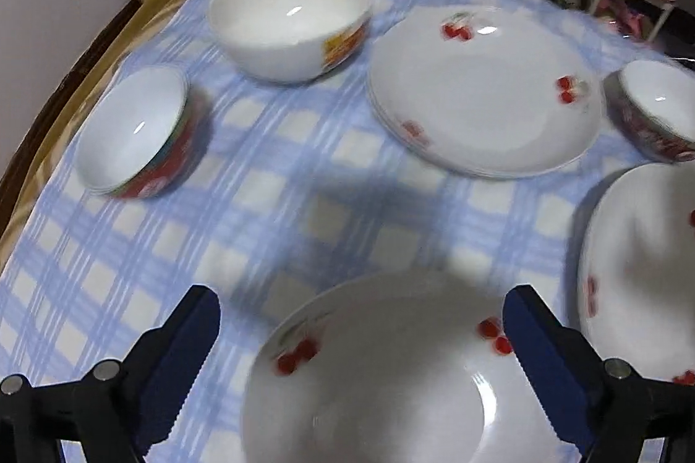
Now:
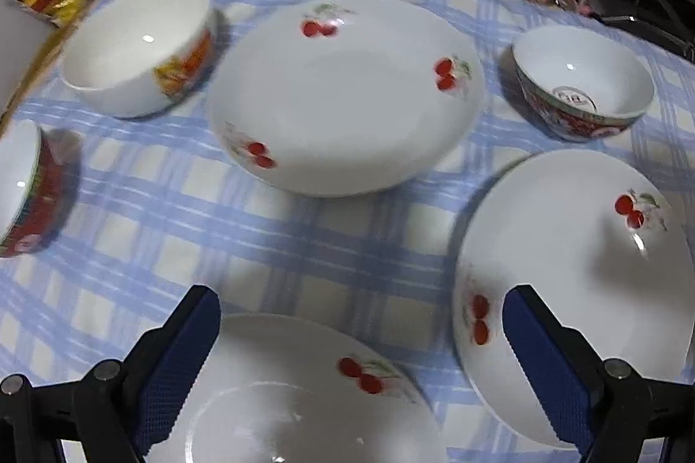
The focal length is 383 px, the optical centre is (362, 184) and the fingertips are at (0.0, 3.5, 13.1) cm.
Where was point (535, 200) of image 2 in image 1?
[635, 204]
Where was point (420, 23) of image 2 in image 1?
[546, 42]
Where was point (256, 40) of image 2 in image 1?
[406, 32]
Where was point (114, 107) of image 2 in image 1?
[260, 69]
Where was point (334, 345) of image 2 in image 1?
[479, 307]
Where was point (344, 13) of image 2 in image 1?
[479, 22]
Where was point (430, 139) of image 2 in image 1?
[556, 142]
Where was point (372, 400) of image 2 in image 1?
[501, 362]
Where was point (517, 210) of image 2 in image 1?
[622, 209]
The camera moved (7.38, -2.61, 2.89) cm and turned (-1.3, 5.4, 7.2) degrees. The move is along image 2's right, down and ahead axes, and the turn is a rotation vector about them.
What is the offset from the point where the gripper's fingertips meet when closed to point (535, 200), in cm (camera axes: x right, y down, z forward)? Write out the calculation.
In image 1: (635, 204)
Lens distortion: too large to triangulate
Depth ≈ 22.6 cm
Right of the camera ≈ 11.1 cm
Down from the camera ≈ 1.0 cm
From the fingertips = (right, down, depth) − fingertips = (11.1, 1.0, 22.6) − (0.0, 3.5, 13.1) = (11.1, -2.5, 9.5) cm
Between the fingers? no
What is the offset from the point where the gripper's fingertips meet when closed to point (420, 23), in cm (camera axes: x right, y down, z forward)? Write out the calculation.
In image 1: (546, 42)
Lens distortion: too large to triangulate
Depth ≈ 28.0 cm
Right of the camera ≈ 4.6 cm
Down from the camera ≈ -12.7 cm
From the fingertips = (right, down, depth) − fingertips = (4.6, -12.7, 28.0) − (0.0, 3.5, 13.1) = (4.6, -16.2, 14.9) cm
Between the fingers? no
